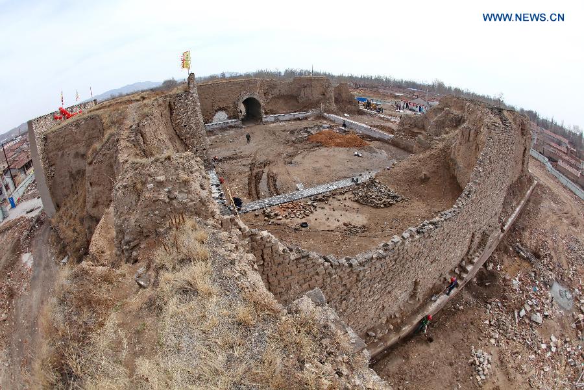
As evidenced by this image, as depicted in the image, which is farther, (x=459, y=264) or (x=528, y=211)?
(x=528, y=211)

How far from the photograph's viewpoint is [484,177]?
9992 mm

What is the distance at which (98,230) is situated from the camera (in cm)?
831

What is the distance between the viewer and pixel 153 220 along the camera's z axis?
5.95 m

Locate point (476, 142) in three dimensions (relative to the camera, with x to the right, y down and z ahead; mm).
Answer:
(7043, -2018, 12125)

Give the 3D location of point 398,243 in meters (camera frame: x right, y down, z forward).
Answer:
(2.35, 1.07, 7.04)

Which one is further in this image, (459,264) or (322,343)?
(459,264)

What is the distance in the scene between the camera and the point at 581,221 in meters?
14.8

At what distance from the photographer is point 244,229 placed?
525 centimetres

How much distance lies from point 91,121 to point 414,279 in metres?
14.1

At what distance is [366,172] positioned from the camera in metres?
17.1

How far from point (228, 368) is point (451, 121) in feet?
60.9

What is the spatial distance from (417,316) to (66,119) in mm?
17743

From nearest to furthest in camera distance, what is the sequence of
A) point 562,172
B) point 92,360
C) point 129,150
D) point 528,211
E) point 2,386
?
1. point 92,360
2. point 2,386
3. point 129,150
4. point 528,211
5. point 562,172

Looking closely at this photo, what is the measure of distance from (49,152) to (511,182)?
20.5 m

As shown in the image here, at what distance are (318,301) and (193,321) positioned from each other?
1.61m

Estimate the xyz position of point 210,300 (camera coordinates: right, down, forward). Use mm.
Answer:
(-966, 1251, 3770)

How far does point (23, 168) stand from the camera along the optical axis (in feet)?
98.4

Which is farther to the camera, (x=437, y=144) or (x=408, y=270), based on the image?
(x=437, y=144)

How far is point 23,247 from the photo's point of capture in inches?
572

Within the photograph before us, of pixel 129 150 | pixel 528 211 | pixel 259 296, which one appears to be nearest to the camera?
pixel 259 296

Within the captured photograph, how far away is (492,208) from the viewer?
11.4 meters

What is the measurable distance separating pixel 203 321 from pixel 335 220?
9.12 metres
